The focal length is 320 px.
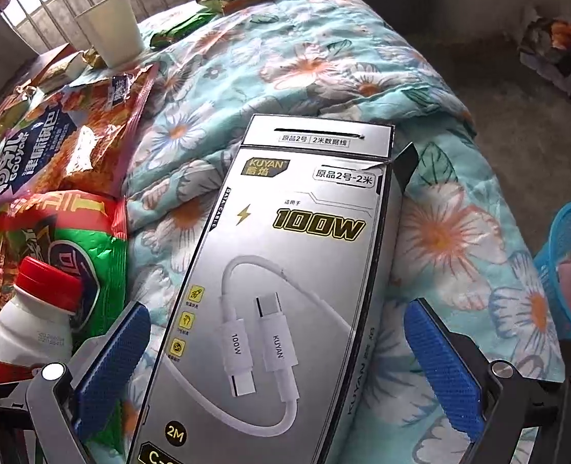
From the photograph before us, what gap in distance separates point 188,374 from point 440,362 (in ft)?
0.31

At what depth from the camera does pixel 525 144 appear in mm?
679

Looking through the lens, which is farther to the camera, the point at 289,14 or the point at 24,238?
the point at 289,14

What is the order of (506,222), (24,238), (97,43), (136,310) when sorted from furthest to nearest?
(97,43), (24,238), (506,222), (136,310)

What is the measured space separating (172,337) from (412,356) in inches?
4.04

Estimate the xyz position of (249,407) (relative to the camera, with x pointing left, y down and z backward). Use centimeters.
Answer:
(1.3, 6.4, -10.2)

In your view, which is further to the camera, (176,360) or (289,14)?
(289,14)

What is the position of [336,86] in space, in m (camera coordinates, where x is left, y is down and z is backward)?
(-0.033, -0.091, -0.181)

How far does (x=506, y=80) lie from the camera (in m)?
0.79

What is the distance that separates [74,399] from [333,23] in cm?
30.0

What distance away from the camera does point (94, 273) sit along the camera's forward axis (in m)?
0.15

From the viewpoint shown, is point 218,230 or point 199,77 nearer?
point 218,230

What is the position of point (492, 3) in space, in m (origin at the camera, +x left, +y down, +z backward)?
(-0.819, -0.875, -0.772)

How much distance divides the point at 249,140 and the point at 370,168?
0.222ft

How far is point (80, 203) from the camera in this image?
168mm

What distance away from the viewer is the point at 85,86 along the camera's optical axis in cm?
24.8

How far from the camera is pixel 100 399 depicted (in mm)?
70

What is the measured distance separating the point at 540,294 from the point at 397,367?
8.7 cm

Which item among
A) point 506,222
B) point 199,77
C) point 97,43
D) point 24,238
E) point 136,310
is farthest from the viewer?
point 97,43

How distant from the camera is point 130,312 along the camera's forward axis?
98mm

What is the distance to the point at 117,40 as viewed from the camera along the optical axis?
0.890 feet

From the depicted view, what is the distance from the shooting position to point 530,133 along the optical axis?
68.9 centimetres

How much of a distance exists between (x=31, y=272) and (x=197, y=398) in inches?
4.21
